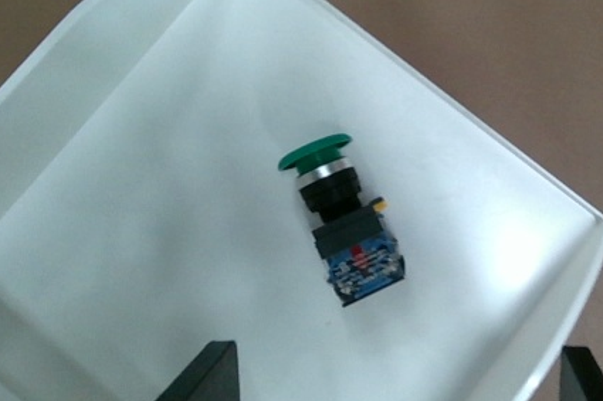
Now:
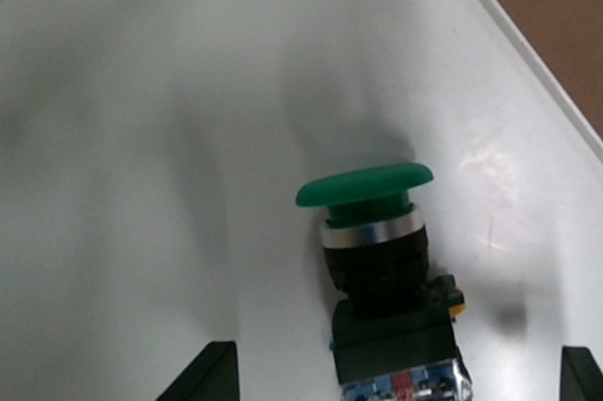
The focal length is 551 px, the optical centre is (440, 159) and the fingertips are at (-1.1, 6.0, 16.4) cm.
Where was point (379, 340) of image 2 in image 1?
[338, 231]
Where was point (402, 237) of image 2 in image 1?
[337, 171]
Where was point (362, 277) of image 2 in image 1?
[320, 198]
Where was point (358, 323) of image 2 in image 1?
[324, 224]
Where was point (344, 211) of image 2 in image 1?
[303, 167]
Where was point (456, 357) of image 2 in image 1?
[385, 231]
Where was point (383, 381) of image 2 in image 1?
[346, 253]
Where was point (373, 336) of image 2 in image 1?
[334, 229]
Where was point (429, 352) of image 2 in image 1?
[368, 231]
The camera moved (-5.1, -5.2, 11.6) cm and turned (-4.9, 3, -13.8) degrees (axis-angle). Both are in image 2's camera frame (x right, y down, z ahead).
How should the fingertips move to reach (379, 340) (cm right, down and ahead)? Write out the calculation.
Match in image 1: (338, 231)
Lens distortion: small
Without the rotation = (338, 231) rotated by (4.9, -3, 13.8) degrees = (300, 155)
Shift in y = 155 - 340 = -185 px
Pixels from centre = 155 - 159 = -4 px
Depth = (focal length × move down - pixels from centre × move ahead) / shift = (551 × (-5.2) - (-4) × 11.6) / (-185) = (-2865.2 - (-46.4)) / (-185) = -2818.8 / (-185) = 15.2 cm
Right of the camera = (x - centre x) × depth / focal length = (379 - 440) × 15.2 / 551 = -1.7 cm
Down from the camera = (y - centre y) × depth / focal length = (340 - 159) × 15.2 / 551 = 5.0 cm
Offset = (right, down, depth) - fingertips = (-1.7, 5.0, 15.2) - (-1.1, 6.0, 16.4) = (-0.6, -1.0, -1.2) cm
Between the fingers? maybe
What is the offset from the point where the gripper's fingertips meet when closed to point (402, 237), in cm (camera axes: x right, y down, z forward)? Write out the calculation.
Match in image 1: (337, 171)
Lens distortion: small
Without the rotation = (337, 171) rotated by (4.9, -3, 13.8) degrees = (312, 95)
Shift in y = 95 - 237 = -142 px
Pixels from centre = 95 - 159 = -64 px
Depth = (focal length × move down - pixels from centre × move ahead) / shift = (551 × (-5.2) - (-64) × 11.6) / (-142) = (-2865.2 - (-742.4)) / (-142) = -2122.8 / (-142) = 14.9 cm
Right of the camera = (x - centre x) × depth / focal length = (402 - 440) × 14.9 / 551 = -1.0 cm
Down from the camera = (y - centre y) × depth / focal length = (237 - 159) × 14.9 / 551 = 2.1 cm
Offset = (right, down, depth) - fingertips = (-1.0, 2.1, 14.9) - (-1.1, 6.0, 16.4) = (0.1, -3.9, -1.5) cm
Between the fingers? no
